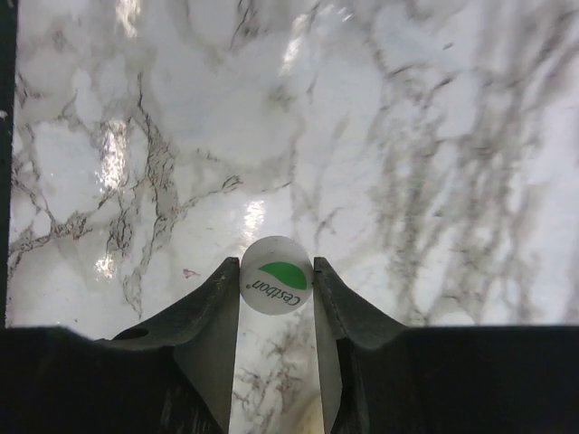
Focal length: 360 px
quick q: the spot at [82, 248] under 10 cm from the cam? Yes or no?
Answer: no
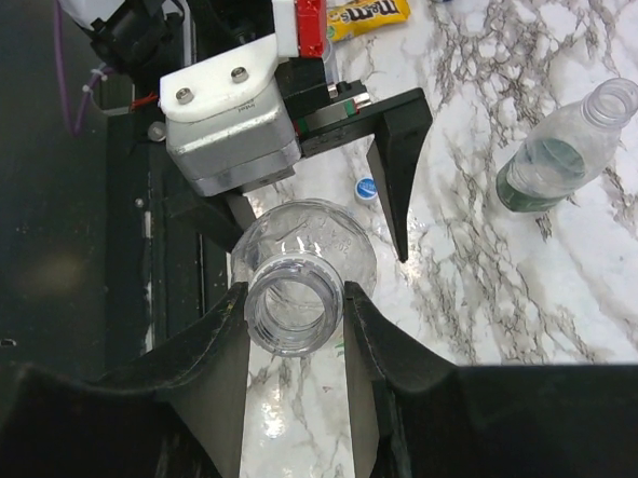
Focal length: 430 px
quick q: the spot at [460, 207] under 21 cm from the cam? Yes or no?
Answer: no
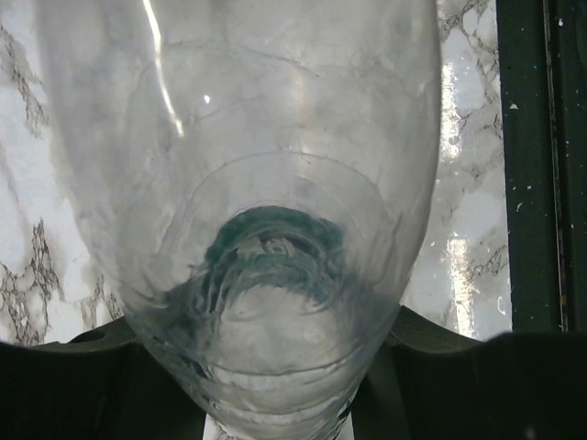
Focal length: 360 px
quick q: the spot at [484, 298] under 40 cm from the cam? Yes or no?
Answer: yes
